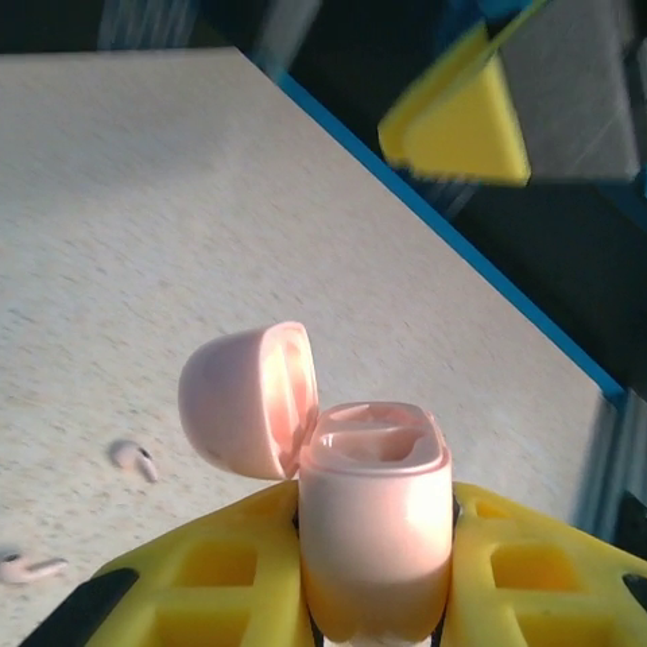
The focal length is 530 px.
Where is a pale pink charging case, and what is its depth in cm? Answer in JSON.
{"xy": [374, 519], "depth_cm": 6.7}
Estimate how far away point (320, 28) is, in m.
0.757
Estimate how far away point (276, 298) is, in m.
0.489
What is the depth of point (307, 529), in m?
0.071
